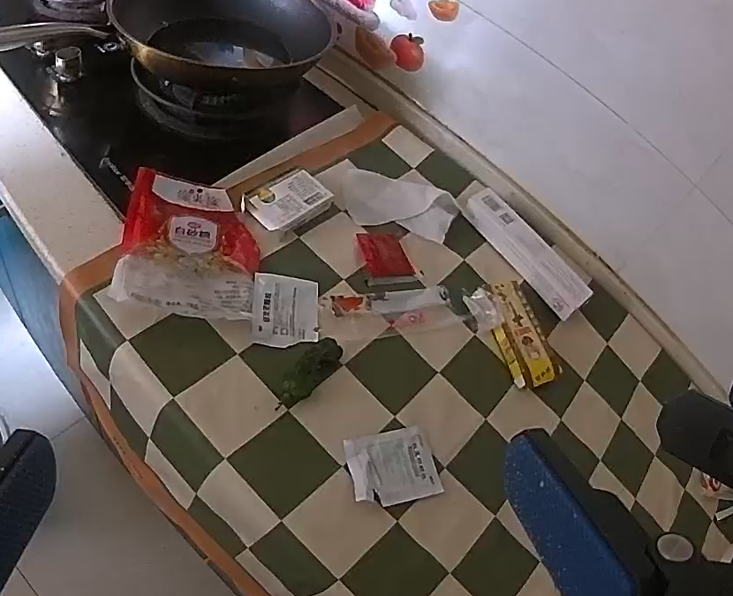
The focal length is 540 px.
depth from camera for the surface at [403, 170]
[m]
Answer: approx. 0.72 m
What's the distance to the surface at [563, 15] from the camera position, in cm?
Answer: approx. 55 cm
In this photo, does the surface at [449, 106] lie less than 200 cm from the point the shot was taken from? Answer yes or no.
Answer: yes
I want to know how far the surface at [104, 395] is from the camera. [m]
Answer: approx. 0.53 m
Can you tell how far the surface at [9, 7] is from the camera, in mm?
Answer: approx. 685 mm
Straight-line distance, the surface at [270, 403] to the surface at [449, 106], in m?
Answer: approx. 0.49 m
